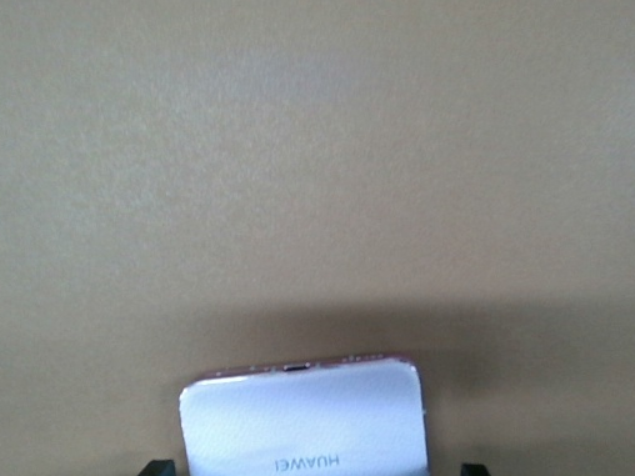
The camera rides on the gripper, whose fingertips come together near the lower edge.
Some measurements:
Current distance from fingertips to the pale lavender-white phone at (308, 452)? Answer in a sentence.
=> The straight-line distance between the gripper tips and the pale lavender-white phone at (308, 452) is 23 millimeters.
